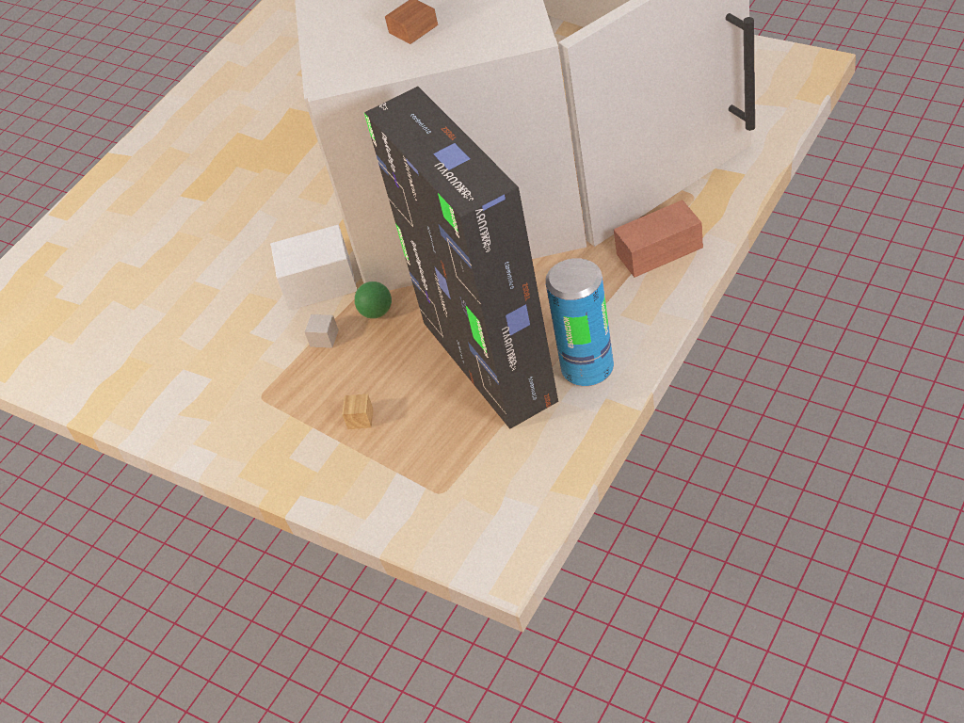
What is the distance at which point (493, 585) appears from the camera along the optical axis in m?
1.222

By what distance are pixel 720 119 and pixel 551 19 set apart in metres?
0.376

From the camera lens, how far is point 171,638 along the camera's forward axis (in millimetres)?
2026

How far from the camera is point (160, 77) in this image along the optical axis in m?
2.977

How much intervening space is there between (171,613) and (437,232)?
106.7 centimetres

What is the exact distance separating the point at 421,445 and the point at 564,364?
0.529ft

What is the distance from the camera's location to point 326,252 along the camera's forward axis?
146.7 centimetres

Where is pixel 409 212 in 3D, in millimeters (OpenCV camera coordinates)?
(-68, -138, 1268)

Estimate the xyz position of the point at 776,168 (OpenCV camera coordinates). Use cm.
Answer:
(32.6, -21.5, 151.7)

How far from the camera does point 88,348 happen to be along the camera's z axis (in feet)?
4.933

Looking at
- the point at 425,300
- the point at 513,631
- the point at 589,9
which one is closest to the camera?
the point at 425,300

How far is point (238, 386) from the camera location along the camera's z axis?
143.1 centimetres

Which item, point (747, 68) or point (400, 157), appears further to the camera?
point (747, 68)

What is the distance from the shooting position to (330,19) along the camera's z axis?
1376mm

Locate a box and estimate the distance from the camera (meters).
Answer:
[466,253], 1.161 meters

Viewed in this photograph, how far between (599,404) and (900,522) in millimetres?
810

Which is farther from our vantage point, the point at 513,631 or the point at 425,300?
the point at 513,631

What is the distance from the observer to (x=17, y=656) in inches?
80.68
